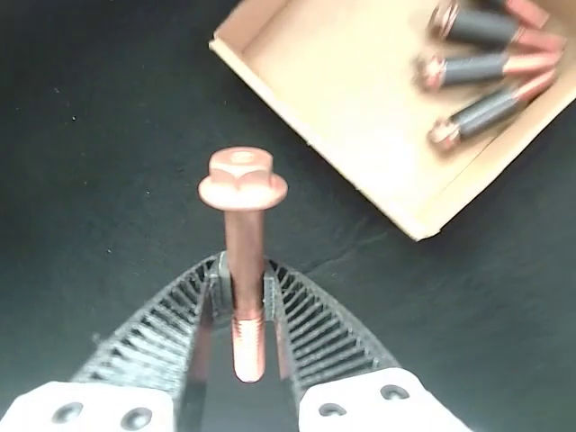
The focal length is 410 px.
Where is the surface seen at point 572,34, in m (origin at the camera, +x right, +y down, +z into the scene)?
(0.160, -0.096, 0.221)

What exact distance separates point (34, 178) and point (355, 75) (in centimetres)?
21.1

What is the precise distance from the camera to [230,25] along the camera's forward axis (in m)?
0.22

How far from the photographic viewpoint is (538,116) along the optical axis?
20.9cm

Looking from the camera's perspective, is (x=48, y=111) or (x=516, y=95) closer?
(x=516, y=95)

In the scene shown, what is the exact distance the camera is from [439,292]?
250mm

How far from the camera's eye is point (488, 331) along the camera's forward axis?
249mm

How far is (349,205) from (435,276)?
67 millimetres

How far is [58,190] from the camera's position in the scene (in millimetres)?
264

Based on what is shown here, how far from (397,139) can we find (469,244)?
0.254 feet

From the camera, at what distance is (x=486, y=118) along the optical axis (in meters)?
0.22

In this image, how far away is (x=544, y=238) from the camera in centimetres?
24.3

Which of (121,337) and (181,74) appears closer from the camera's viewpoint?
(121,337)

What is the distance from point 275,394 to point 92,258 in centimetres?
14.6

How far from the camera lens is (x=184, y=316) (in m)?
0.10

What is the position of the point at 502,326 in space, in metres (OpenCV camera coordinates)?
(0.134, 0.070, 0.248)

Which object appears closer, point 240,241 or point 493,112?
point 240,241
